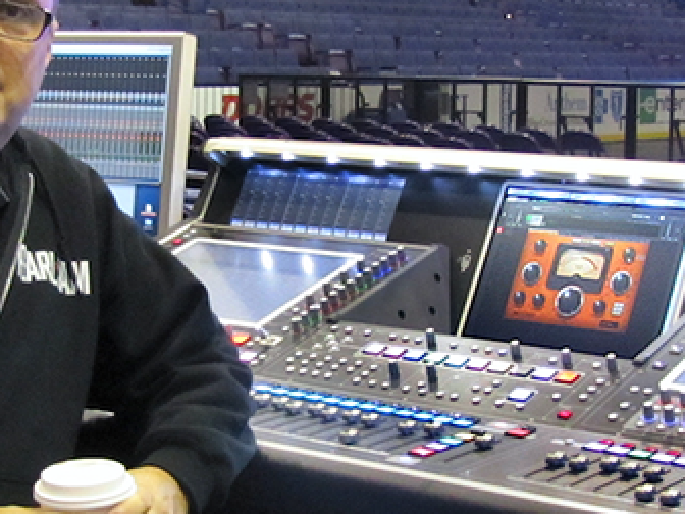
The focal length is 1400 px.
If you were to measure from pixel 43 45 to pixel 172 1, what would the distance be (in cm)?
1154

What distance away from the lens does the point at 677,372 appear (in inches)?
77.7

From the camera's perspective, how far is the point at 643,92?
39.4 ft

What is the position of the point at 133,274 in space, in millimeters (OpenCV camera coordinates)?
(-269, 22, 1797)

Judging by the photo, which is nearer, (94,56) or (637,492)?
(637,492)

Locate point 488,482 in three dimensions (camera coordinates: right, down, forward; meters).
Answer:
(0.18, 0.28, 1.76)

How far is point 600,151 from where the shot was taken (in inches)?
337

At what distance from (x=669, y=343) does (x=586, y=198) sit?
377mm

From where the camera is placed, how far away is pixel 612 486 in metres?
1.72

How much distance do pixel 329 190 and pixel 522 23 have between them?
14.4m

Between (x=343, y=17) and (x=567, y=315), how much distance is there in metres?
12.1

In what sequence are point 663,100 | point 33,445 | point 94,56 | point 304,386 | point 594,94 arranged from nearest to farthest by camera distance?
point 33,445
point 304,386
point 94,56
point 594,94
point 663,100

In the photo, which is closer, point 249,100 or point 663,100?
point 249,100

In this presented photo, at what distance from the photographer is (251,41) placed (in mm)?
12705

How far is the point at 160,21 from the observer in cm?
1215

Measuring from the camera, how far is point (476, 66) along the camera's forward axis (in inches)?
565

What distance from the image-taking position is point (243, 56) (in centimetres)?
1177

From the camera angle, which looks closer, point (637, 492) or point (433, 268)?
point (637, 492)

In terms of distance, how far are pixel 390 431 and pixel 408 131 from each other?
17.1 ft

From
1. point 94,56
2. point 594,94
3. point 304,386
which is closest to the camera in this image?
point 304,386

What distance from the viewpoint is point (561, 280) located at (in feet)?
7.60

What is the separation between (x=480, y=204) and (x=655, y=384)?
0.61 m

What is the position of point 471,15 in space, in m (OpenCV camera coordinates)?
(1.50, -2.79, 16.10)
